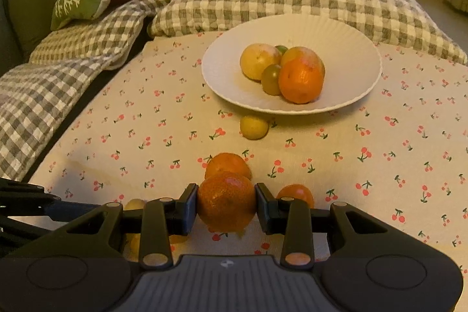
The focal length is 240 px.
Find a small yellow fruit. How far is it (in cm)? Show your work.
Pixel: (254, 127)
Edge pixels: (239, 127), (269, 127)
Size in pixels = 269 - 239 = 30 px
True size ≈ 2.9 cm
Depth = focal length * true size / size in pixels = 240 * 2.9 / 30 = 23.2 cm
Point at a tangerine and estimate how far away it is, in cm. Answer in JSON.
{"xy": [227, 200], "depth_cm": 12.1}
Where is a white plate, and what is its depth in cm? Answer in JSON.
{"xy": [351, 58], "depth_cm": 25.4}
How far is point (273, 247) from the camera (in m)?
0.169
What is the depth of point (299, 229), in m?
0.073
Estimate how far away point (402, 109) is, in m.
0.229
